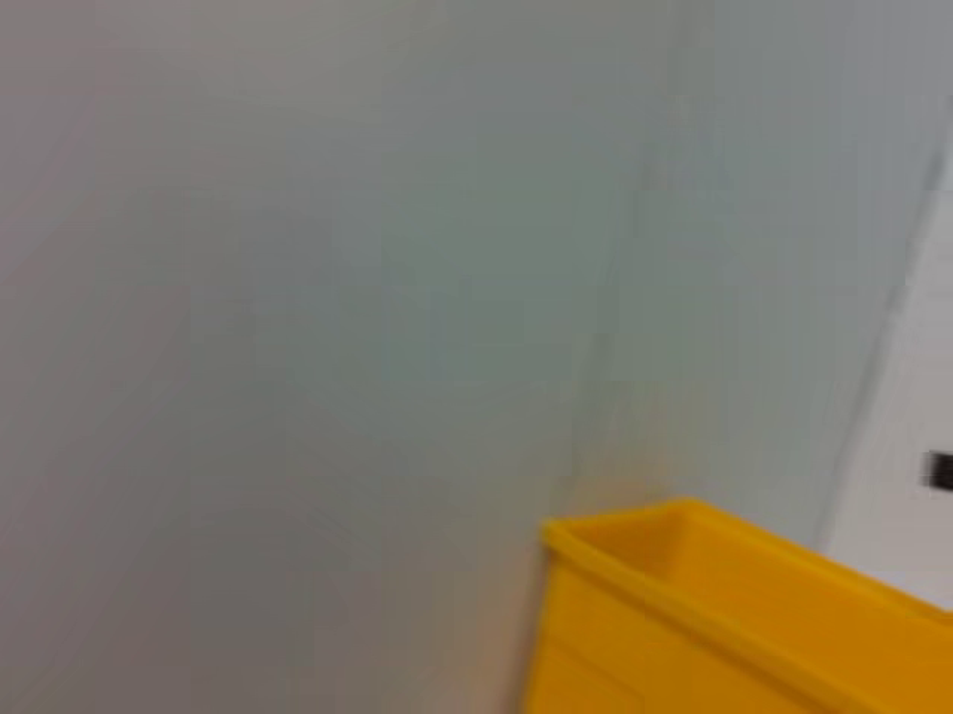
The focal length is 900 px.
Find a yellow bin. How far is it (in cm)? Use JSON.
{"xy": [682, 610], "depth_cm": 41.6}
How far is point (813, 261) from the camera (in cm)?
60.5
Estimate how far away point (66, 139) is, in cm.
25.5
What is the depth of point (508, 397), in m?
0.422
